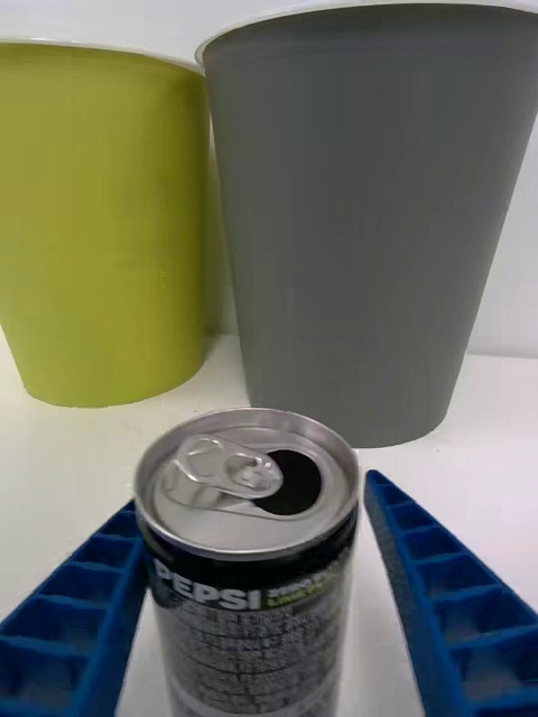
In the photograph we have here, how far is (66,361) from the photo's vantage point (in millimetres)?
321

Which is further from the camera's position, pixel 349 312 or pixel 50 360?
pixel 50 360

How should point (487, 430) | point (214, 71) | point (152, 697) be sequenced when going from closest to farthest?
point (152, 697)
point (214, 71)
point (487, 430)

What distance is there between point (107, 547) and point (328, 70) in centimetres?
20.2

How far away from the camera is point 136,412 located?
0.333m

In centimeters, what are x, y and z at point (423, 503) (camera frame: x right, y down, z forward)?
(8.6, 7.7, 23.9)

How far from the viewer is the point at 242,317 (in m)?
0.299

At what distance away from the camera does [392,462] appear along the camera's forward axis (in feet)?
0.896

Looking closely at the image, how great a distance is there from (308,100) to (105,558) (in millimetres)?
199

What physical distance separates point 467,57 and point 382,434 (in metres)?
0.202

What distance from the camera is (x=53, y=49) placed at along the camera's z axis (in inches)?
8.89

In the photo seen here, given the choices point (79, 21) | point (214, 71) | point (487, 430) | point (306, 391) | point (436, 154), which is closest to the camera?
point (436, 154)

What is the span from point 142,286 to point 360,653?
0.252 meters

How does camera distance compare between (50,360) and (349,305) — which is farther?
(50,360)

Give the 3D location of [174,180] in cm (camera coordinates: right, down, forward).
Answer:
(-6.1, -12.2, 29.5)

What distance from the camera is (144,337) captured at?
0.329 metres

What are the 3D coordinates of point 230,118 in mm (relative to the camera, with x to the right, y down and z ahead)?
(-18, -128, 230)

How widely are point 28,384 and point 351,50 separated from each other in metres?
0.317

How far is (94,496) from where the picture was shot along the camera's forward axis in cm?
24.7

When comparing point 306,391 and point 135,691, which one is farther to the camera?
point 306,391

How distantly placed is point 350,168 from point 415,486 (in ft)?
0.575

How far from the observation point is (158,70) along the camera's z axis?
0.840ft

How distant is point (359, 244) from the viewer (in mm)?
226
